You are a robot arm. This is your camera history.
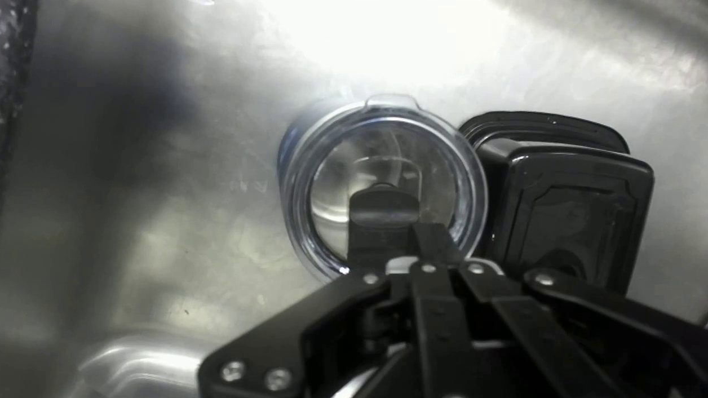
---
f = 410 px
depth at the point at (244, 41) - 258 millimetres
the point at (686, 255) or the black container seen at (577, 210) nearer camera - The black container seen at (577, 210)
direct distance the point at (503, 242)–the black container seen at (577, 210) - 55 millimetres
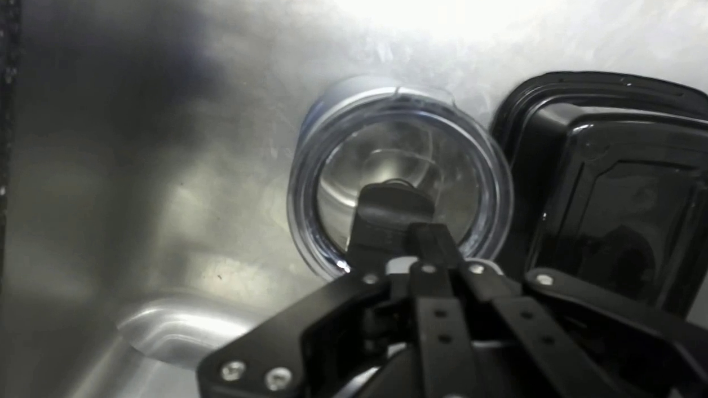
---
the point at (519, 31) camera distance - 249 millimetres
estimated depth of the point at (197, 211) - 278 millimetres
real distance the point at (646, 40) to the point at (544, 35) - 64 millimetres
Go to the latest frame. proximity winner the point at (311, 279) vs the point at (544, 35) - The point at (544, 35)
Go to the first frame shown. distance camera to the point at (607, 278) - 293 millimetres
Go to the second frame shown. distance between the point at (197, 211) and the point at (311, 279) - 94 millimetres
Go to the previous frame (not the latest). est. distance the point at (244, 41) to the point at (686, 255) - 393 millimetres
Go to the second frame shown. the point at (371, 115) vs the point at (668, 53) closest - The point at (371, 115)
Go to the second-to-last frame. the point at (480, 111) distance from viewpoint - 296 millimetres
